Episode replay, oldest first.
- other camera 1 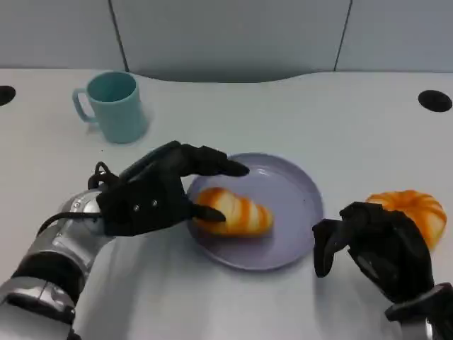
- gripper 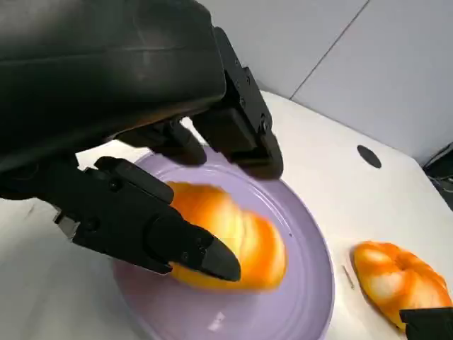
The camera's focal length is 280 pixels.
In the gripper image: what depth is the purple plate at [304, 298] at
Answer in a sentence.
Its depth is about 22.5cm.

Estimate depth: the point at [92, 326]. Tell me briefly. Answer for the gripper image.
Approximately 16.7cm.

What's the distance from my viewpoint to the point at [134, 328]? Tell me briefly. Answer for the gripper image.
Roughly 17.6cm.

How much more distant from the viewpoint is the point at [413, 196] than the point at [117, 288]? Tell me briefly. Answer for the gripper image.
Around 28.4cm, I think.

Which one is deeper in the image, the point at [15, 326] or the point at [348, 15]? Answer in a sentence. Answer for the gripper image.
My answer is the point at [348, 15].

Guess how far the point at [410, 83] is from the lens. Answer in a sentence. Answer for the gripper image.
It's 46.9cm away.

